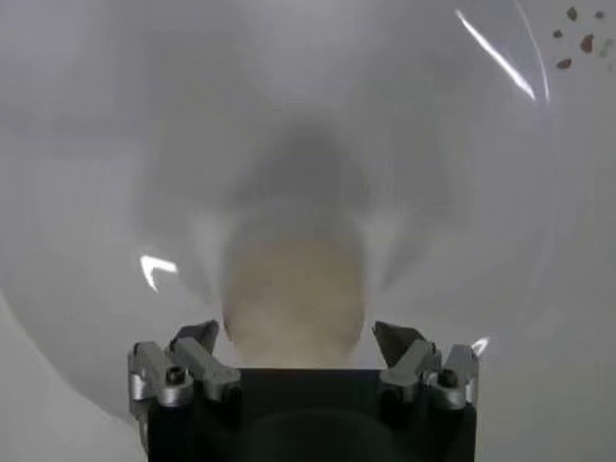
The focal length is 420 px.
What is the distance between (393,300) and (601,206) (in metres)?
0.152

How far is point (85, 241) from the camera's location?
23.3cm

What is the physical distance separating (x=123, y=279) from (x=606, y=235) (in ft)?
1.024

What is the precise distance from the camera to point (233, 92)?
23.6 cm

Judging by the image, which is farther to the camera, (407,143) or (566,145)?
(566,145)

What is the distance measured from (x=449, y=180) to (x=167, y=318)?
0.193m

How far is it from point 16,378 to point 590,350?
0.373 metres

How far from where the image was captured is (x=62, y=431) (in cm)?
24.2

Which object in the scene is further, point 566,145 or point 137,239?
point 566,145

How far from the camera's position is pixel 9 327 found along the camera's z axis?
231 mm

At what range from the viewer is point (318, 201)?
250 mm

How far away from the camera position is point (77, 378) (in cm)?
23.9

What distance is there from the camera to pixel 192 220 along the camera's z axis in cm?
24.1

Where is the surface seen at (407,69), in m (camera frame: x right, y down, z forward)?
(0.057, -0.094, 0.248)

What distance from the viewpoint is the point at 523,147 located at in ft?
0.868

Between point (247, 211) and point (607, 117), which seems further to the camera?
point (607, 117)

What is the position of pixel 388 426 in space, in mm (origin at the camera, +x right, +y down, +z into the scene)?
(26, 64, 137)

